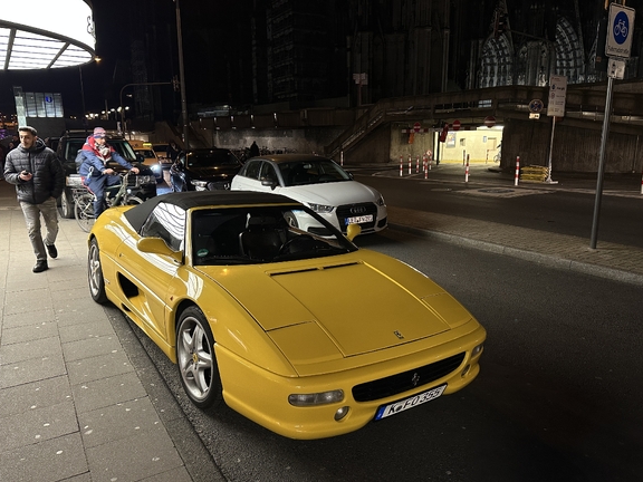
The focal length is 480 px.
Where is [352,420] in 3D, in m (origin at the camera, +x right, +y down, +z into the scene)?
(0.17, 0.97, 2.62)

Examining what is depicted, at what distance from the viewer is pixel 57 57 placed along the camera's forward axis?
1500 centimetres

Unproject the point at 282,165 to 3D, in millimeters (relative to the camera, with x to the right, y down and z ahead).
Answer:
(-767, -1508, 9703)

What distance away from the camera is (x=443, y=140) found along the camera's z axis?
1097 inches

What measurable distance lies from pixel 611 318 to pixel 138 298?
4758 millimetres

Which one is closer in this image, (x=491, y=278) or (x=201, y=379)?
(x=201, y=379)

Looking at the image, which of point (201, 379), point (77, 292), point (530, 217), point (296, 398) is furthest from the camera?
point (530, 217)

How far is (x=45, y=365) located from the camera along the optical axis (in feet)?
13.4

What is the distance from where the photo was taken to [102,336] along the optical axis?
15.3ft

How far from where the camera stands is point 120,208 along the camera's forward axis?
5663 mm

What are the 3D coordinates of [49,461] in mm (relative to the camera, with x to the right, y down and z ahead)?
(-1557, 1264, 2814)

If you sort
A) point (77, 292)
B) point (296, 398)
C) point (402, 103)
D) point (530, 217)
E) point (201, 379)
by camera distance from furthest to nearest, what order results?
point (402, 103), point (530, 217), point (77, 292), point (201, 379), point (296, 398)

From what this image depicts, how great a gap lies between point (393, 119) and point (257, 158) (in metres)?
22.8

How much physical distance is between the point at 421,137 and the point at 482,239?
26.4 metres

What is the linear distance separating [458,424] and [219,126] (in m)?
51.5

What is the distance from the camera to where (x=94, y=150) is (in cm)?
969

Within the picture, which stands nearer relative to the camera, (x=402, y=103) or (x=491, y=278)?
(x=491, y=278)

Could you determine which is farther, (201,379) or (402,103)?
(402,103)

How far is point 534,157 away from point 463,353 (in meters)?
23.7

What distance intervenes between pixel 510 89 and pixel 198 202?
77.9 ft

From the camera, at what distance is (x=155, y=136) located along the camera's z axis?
223 feet

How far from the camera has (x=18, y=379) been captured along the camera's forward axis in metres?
3.83

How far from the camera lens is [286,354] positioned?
263 centimetres
